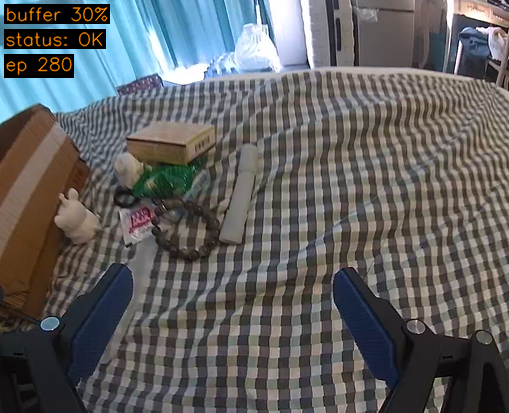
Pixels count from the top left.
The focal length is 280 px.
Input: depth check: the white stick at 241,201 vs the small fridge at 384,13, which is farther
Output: The small fridge.
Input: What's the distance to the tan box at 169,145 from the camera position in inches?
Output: Around 12.6 inches.
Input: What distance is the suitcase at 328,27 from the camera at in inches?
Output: Around 52.0 inches.
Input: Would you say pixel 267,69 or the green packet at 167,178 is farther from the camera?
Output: Pixel 267,69.
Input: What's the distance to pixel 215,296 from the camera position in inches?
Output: Around 9.8 inches.
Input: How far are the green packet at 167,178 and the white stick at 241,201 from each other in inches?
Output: Around 3.5 inches.
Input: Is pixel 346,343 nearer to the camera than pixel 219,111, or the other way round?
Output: Pixel 346,343.
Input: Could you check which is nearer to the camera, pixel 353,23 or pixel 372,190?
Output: Pixel 372,190.
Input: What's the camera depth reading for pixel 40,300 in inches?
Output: Around 10.2 inches.
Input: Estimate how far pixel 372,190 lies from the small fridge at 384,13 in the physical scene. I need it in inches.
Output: Around 61.3 inches.
